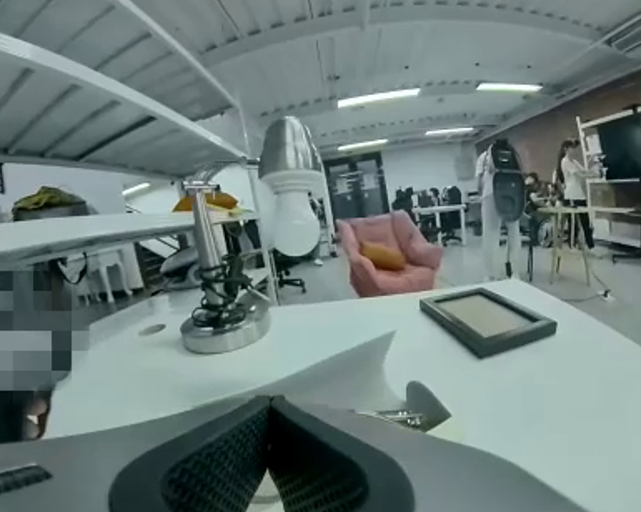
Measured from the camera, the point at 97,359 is 0.31 metres away.
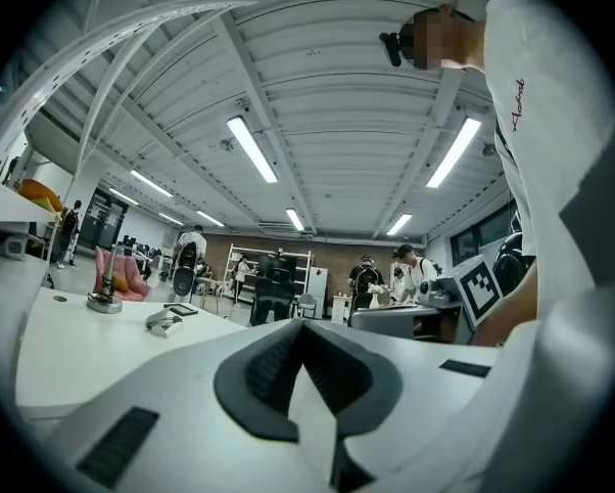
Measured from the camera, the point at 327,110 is 1.42 metres away.
